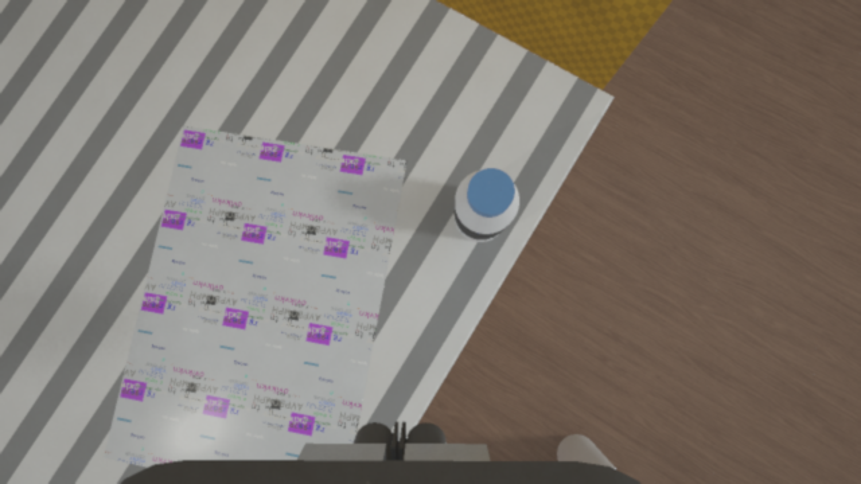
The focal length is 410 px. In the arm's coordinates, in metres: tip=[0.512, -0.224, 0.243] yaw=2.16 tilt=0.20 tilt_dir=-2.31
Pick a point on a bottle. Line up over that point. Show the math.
Bottle: pixel (487, 203)
Going straight down, the gripper lands at: (430, 348)
Gap right in the picture ≈ 0.040 m
Gap up in the picture ≈ 0.105 m
Picture right, in the arm's axes = (cos(yaw), sin(yaw)) = (cos(2.16), sin(2.16)) = (-0.556, 0.831)
Picture up, in the arm's axes = (-sin(yaw), cos(yaw)) = (-0.831, -0.556)
Move = gap right × picture right + gap up × picture up = 0.040 × (-0.556, 0.831) + 0.105 × (-0.831, -0.556) = (-0.109, -0.025) m
Goal = tip + move = (0.512, -0.224) + (-0.109, -0.025) = (0.403, -0.249) m
Length of the move = √((-0.109)² + (-0.025)²) = 0.112 m
Already lined up (within 0.02 m)? 0.112 ≥ 0.02, so no
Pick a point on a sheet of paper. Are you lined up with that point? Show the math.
Sheet of paper: pixel (257, 301)
Going straight down, the gripper lands at: (430, 348)
Gap right in the picture ≈ -0.150 m
Gap up in the picture ≈ 0.038 m
Picture right, in the arm's axes = (cos(yaw), sin(yaw)) = (cos(2.16), sin(2.16)) = (-0.556, 0.831)
Picture up, in the arm's axes = (-sin(yaw), cos(yaw)) = (-0.831, -0.556)
Move = gap right × picture right + gap up × picture up = -0.150 × (-0.556, 0.831) + 0.038 × (-0.831, -0.556) = (0.052, -0.146) m
Goal = tip + move = (0.512, -0.224) + (0.052, -0.146) = (0.564, -0.370) m
Length of the move = √(0.052² + (-0.146)²) = 0.155 m
Lined up (within 0.02 m)? 0.155 ≥ 0.02, so no
